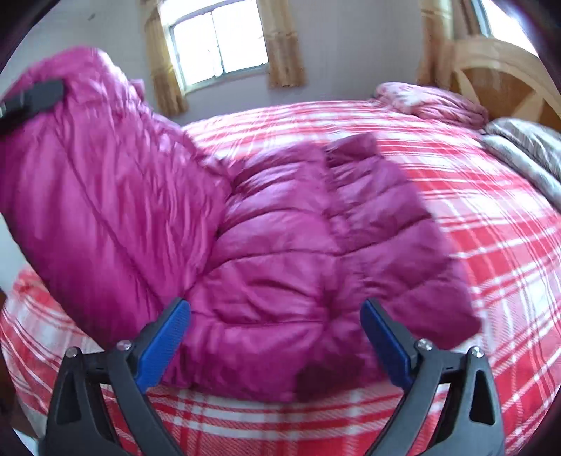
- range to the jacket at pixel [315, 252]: 20 cm
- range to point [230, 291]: 18 cm
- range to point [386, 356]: 8 cm
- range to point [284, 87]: 162 cm
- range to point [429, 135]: 47 cm
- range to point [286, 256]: 20 cm
